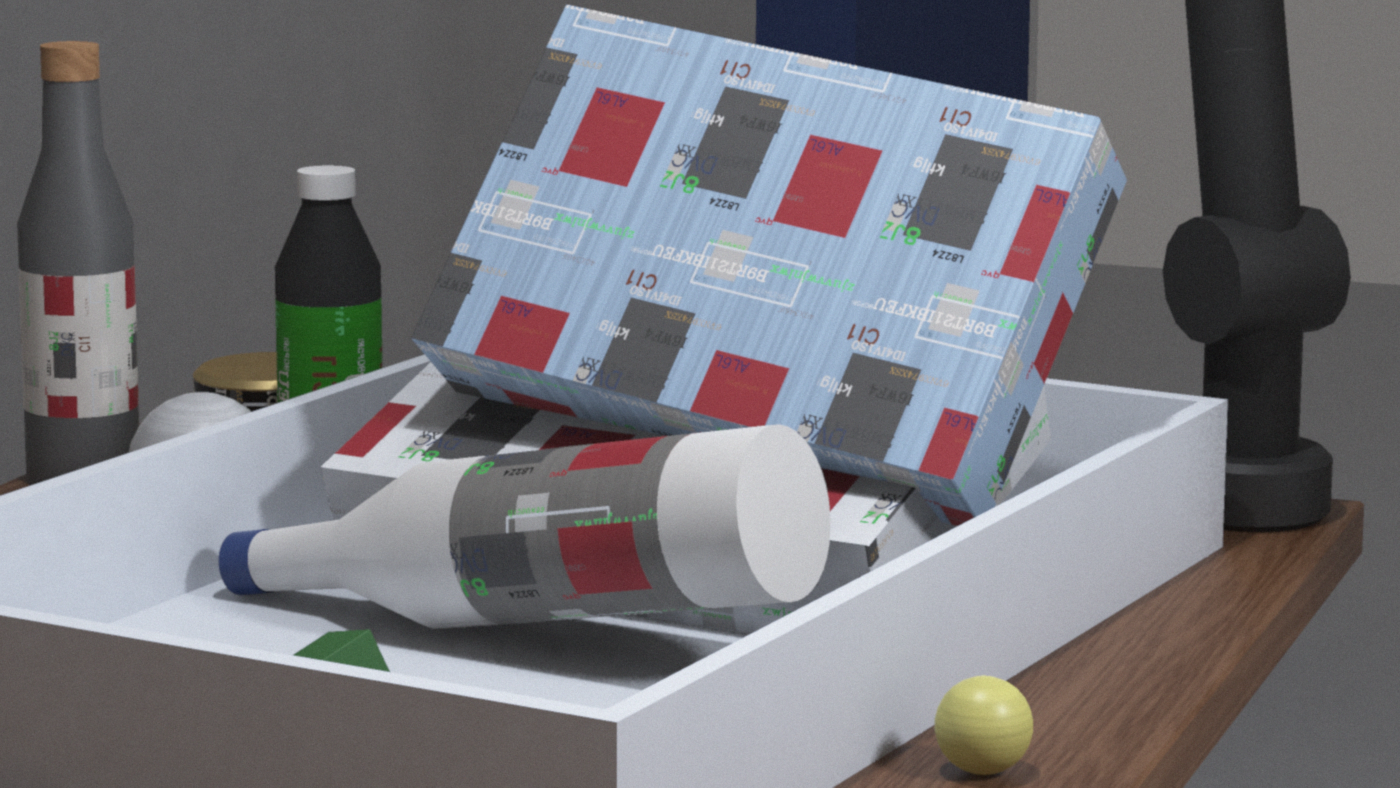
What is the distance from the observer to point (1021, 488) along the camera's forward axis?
191.8 centimetres

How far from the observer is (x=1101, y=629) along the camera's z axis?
1739mm

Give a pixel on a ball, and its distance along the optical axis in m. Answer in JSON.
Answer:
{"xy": [983, 725], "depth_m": 1.512}

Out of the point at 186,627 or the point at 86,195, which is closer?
the point at 186,627

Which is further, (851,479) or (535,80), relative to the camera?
(535,80)

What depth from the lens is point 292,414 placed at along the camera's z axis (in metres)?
1.842

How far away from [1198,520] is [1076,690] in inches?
8.97

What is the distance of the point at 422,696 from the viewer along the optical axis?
54.82 inches

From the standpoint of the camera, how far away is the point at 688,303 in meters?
1.749

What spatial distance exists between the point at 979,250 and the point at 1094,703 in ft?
0.721

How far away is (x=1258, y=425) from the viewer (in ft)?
6.273

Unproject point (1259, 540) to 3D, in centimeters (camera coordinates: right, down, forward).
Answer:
(28.0, 7.3, 189.5)

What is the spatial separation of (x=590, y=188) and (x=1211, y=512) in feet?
1.141

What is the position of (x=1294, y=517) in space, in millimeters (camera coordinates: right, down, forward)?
(300, 62, 1909)

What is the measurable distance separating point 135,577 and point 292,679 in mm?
342

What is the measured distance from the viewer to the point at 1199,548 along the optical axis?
1854mm

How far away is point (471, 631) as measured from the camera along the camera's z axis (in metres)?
1.720

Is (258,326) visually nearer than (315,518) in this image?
No
